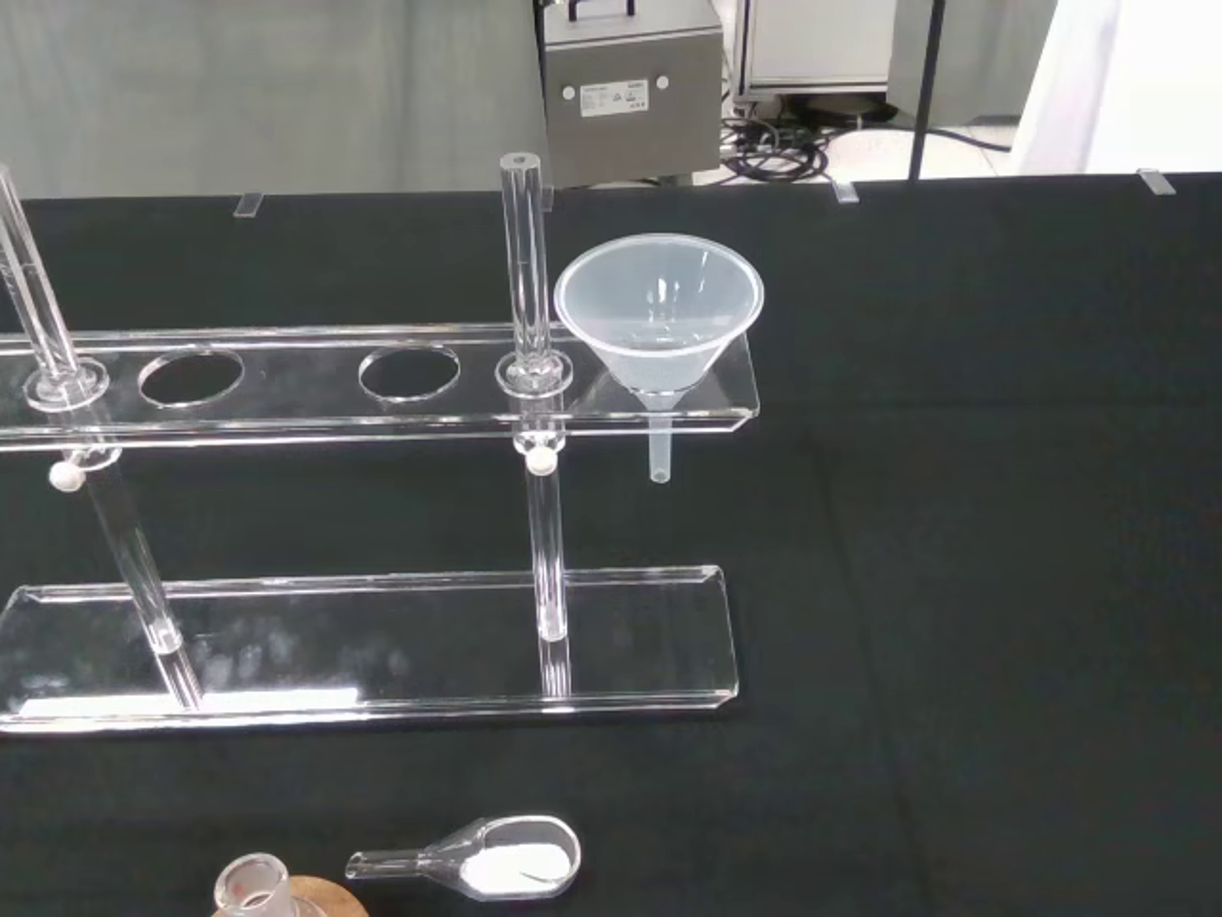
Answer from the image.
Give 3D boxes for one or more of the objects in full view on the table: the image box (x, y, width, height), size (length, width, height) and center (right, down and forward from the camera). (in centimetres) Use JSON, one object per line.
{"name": "glass scoop with powder", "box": [346, 816, 234, 86], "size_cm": [10.5, 3.7, 1.6], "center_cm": [-6.7, 18.2, 53.3]}

